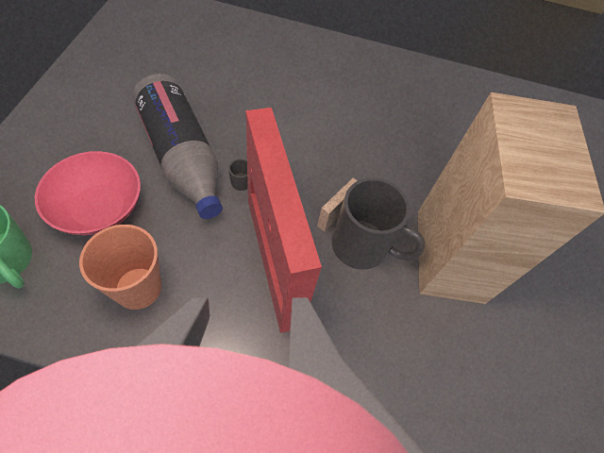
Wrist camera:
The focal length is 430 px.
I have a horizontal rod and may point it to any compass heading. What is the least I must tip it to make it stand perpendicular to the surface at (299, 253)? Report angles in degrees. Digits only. 90
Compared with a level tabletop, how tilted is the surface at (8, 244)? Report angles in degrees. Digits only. 88
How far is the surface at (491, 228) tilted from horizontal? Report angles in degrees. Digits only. 90
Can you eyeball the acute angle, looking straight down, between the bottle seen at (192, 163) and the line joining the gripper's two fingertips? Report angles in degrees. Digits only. 64
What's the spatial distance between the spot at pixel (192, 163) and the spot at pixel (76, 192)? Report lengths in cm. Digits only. 16.4
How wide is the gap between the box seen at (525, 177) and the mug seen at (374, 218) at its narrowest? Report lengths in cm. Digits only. 1.2
